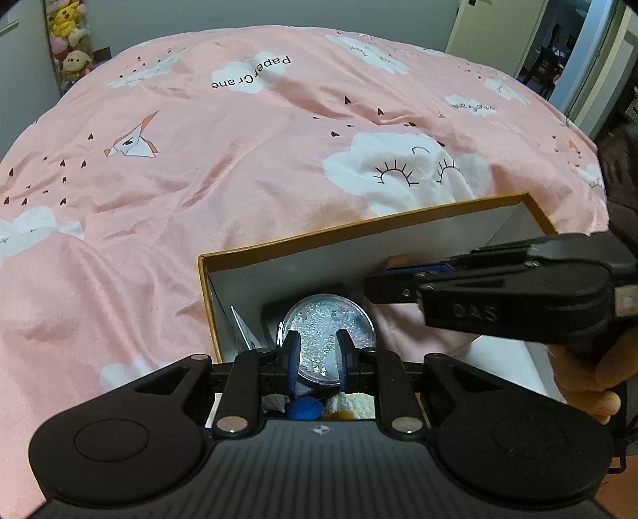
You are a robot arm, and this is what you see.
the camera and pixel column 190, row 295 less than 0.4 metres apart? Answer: Yes.
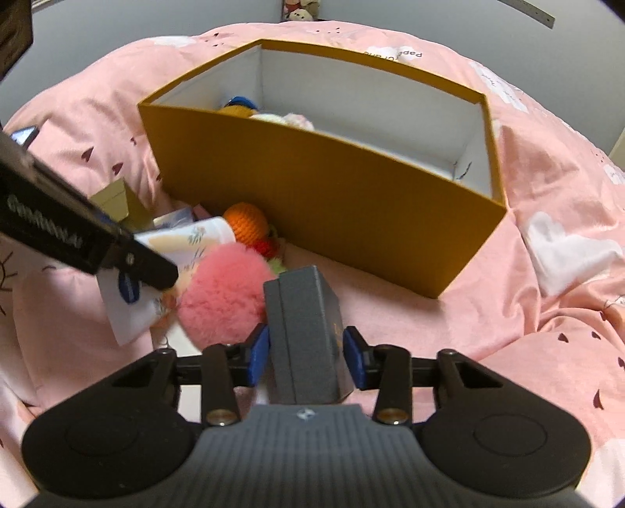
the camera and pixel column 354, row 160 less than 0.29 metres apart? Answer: Yes.
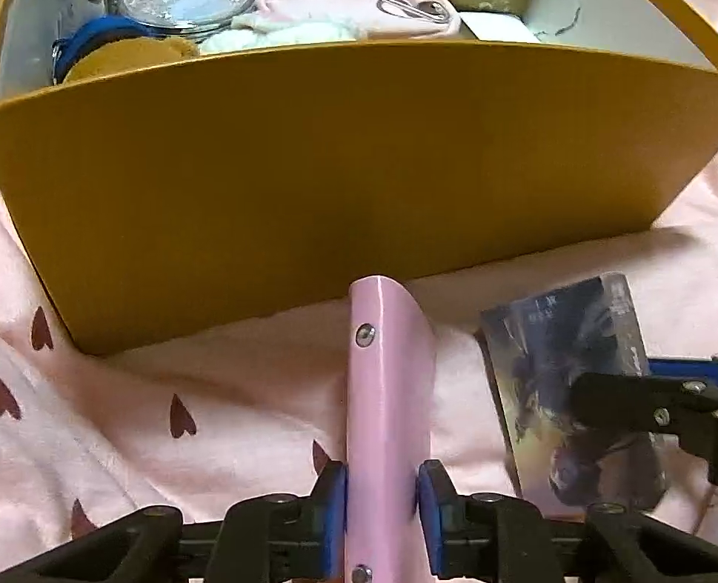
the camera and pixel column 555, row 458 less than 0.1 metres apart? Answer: No.
